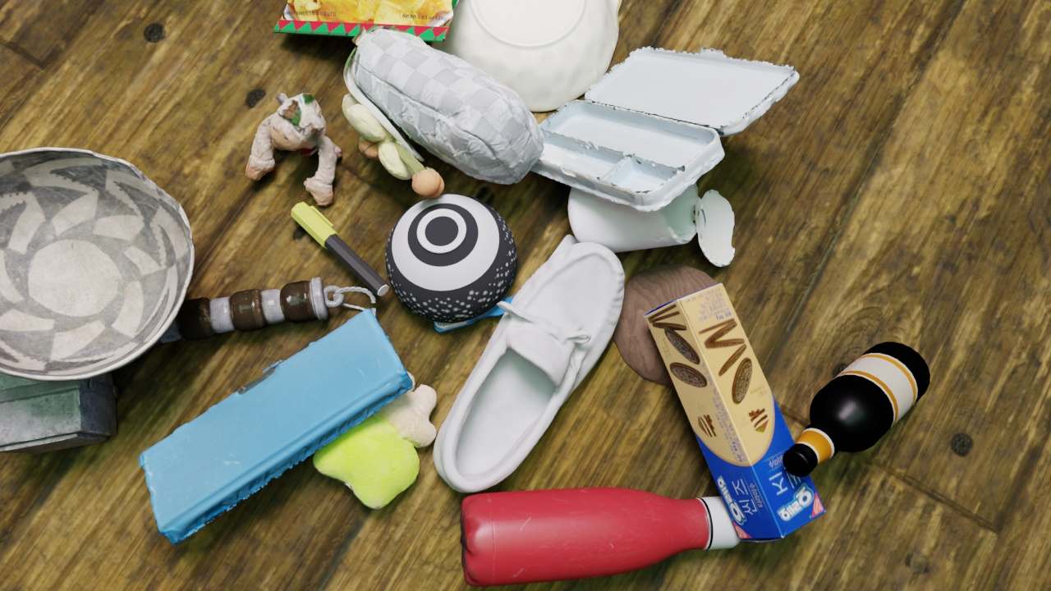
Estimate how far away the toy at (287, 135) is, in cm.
68.4
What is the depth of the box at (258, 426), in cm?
64.0
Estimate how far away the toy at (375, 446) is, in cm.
65.8
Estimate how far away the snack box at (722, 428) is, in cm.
62.5
